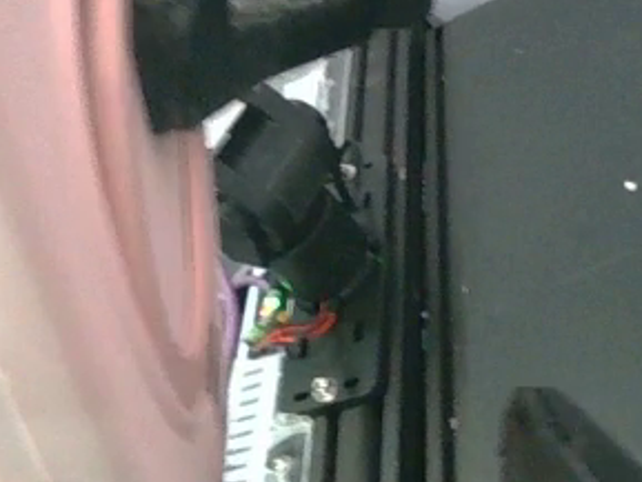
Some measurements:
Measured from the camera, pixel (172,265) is 8.4 cm away.
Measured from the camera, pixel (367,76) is 73.0 cm away.
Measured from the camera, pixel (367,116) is 69.0 cm away.
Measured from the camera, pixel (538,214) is 53.3 cm away.
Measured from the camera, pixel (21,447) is 6.6 cm away.
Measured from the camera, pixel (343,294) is 55.9 cm away.
